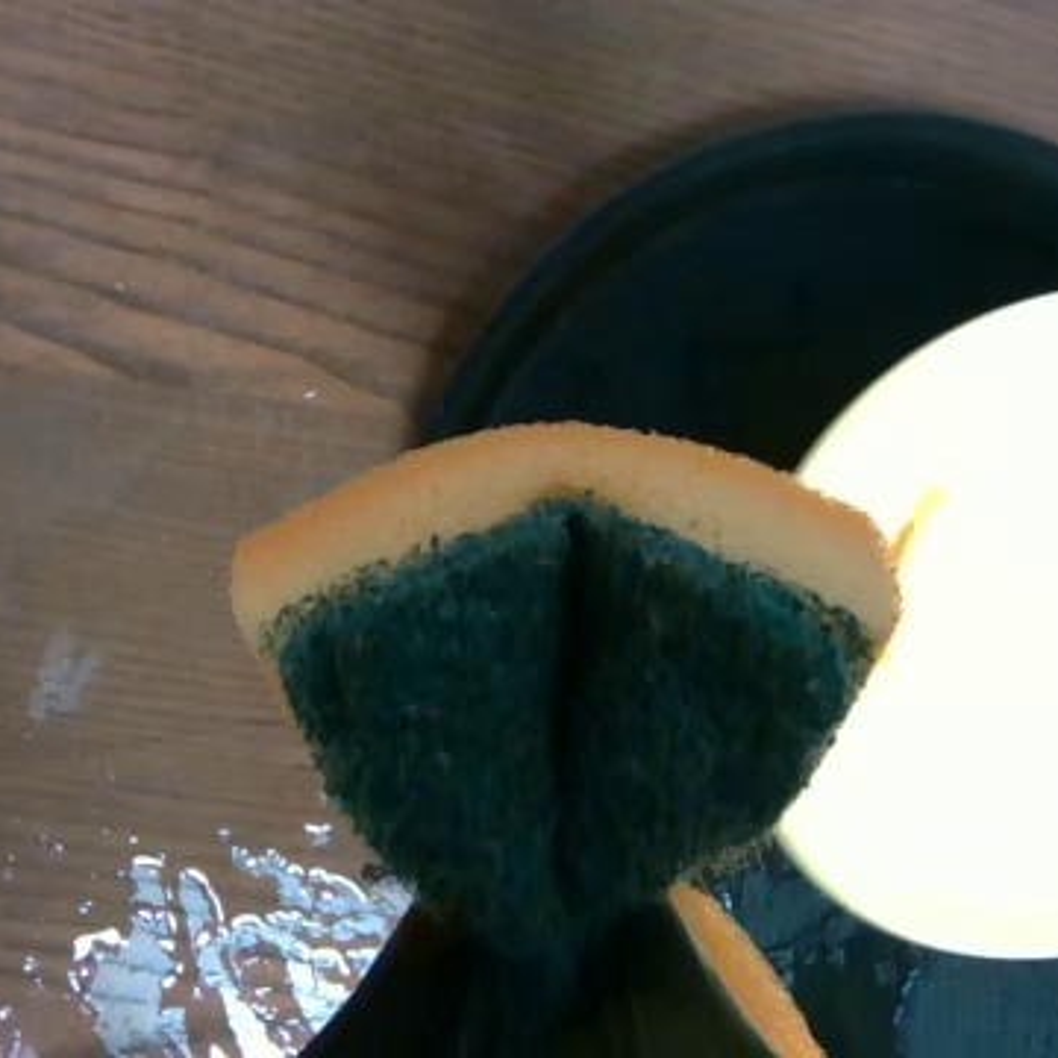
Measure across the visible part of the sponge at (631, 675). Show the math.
Real size ≈ 4.2 cm
Endpoints: (359, 825), (880, 540)
Apparent size = √((880 − 359)² + (825 − 540)²) = 594 px
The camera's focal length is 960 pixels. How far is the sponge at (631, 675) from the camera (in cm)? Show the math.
Distance from the camera = focal length × real size / apparent size = 960 × 4.2 / 594 = 6.8 cm
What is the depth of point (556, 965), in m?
0.070
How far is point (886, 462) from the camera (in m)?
0.247
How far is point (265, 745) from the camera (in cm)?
28.3
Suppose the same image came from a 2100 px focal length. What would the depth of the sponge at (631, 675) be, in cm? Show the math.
Distance from the camera = focal length × real size / apparent size = 2100 × 4.2 / 594 = 14.8 cm
